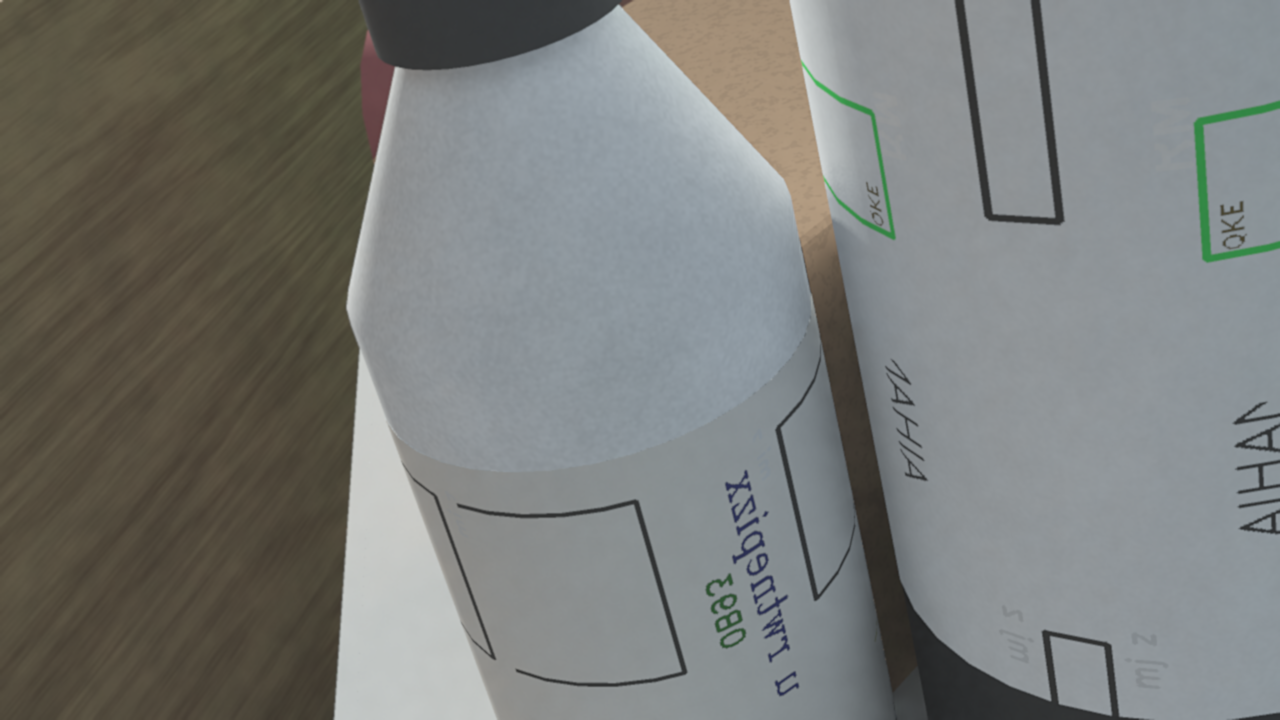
What is the true 3D distance from the surface at (1073, 278) to the surface at (474, 29)?
(1) 2.6 inches (2) 5.3 inches
(1) 2.6 inches
Estimate the distance from the camera to the surface at (474, 29).
(1) 20.0 inches (2) 4.1 inches (3) 7.0 inches (4) 11.8 inches
(3) 7.0 inches
From the camera, how far is the surface at (926, 546)?
(1) 5.2 inches (2) 8.2 inches
(2) 8.2 inches
Does the surface at (331, 581) fall at a range of less than 70 inches from the camera?
(1) Yes (2) No
(1) Yes
The surface at (1169, 282) from the surface at (632, 719), distance?
(1) 0.7 inches (2) 1.6 inches (3) 3.4 inches
(3) 3.4 inches
What is the distance between the camera and the surface at (632, 719)?
(1) 8.3 inches (2) 14.8 inches
(1) 8.3 inches
What's the range from the camera to the surface at (1169, 282)?
(1) 13.4 inches (2) 6.5 inches
(2) 6.5 inches
